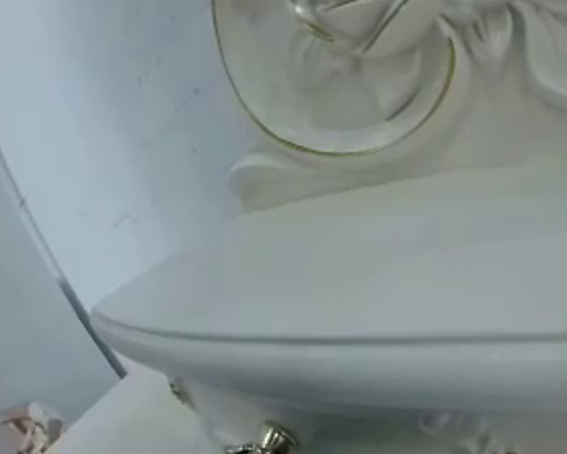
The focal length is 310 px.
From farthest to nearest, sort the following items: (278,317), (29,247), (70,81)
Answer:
(29,247), (70,81), (278,317)

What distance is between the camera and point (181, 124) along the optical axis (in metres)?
0.302

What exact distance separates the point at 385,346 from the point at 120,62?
15.02 inches

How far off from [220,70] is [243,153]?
70 mm

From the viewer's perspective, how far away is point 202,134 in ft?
0.962

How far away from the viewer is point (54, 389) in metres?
0.556

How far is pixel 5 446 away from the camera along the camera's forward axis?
42.2cm

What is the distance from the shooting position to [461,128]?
14.7 cm

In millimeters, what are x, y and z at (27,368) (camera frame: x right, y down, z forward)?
(-584, 273, 528)

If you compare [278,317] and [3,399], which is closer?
[278,317]

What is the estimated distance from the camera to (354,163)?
0.179 m

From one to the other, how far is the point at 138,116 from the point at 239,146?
136 mm

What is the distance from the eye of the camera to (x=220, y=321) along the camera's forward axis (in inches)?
2.85

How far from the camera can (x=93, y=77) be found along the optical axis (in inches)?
13.50

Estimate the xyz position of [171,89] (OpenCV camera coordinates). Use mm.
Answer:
(-101, -133, 293)

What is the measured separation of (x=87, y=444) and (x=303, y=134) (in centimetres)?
25.7

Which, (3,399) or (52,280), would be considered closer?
(3,399)

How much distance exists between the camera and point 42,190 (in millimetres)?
539

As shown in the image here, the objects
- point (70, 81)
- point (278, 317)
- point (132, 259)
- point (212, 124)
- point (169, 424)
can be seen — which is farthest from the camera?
point (132, 259)

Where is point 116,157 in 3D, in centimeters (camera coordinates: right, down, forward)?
(-20.2, -9.5, 37.3)

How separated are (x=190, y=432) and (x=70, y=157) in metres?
0.449

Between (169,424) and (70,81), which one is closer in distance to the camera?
(169,424)
